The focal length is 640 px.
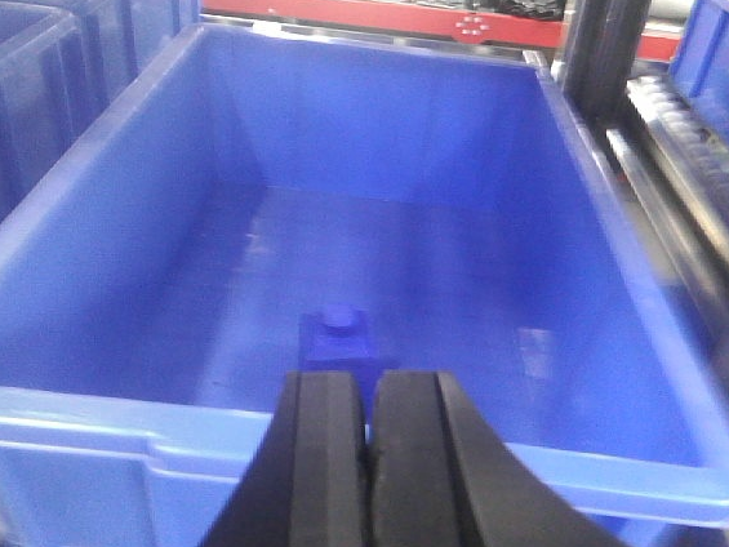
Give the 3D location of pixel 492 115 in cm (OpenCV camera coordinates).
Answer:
(12.9, -15.9, 63.5)

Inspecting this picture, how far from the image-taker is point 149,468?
10.09 inches

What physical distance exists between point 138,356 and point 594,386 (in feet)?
1.06

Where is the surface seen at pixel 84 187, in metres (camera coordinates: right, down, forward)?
(-0.171, -0.053, 0.390)

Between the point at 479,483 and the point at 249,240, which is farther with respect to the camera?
the point at 249,240

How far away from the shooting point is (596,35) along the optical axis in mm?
921

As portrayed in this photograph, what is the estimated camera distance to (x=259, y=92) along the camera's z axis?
63.9 cm

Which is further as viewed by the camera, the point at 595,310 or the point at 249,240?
the point at 249,240

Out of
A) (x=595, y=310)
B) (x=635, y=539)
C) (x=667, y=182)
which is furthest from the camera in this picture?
(x=667, y=182)

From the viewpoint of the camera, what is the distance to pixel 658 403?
305 mm

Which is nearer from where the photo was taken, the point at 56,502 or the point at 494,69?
the point at 56,502

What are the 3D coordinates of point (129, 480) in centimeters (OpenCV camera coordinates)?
(-10.0, 8.8, 27.8)

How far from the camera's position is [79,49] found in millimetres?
635

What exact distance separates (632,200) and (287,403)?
31.26 inches

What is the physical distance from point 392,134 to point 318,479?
59.8 centimetres

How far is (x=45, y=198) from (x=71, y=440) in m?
0.17

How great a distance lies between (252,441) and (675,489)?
0.16 meters

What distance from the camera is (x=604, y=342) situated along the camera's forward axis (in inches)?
14.67

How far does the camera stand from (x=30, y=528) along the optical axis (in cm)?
31.2

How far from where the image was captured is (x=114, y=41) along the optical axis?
716mm

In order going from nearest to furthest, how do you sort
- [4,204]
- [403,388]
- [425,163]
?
[403,388] → [4,204] → [425,163]

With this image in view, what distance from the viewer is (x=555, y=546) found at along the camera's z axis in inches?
2.67

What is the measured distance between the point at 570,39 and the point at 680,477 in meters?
0.81
